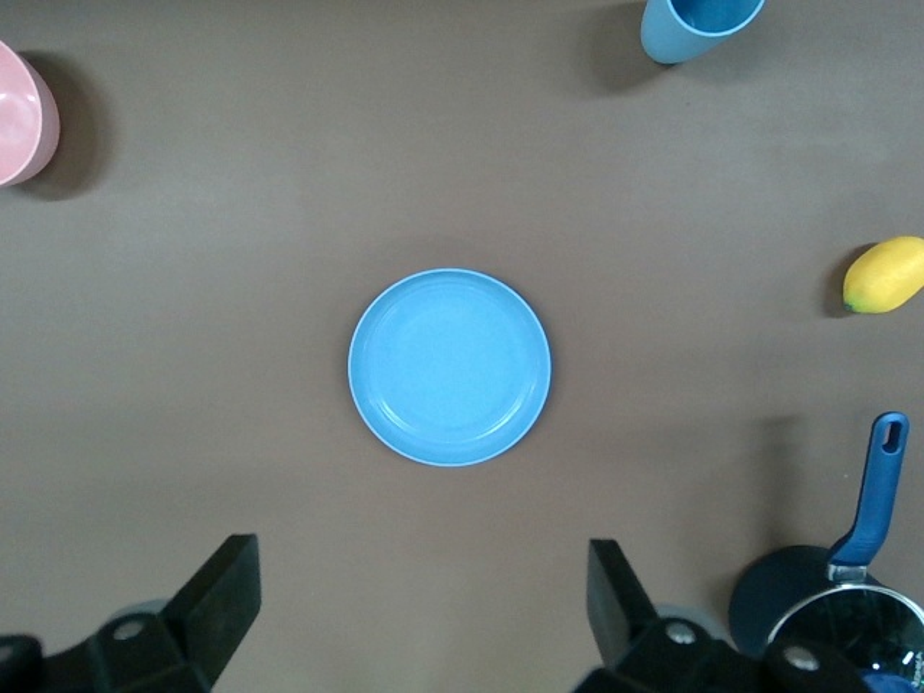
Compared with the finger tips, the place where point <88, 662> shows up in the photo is lower.
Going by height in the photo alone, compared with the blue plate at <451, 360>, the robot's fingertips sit lower.
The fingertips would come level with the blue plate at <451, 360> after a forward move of 39.8 cm.
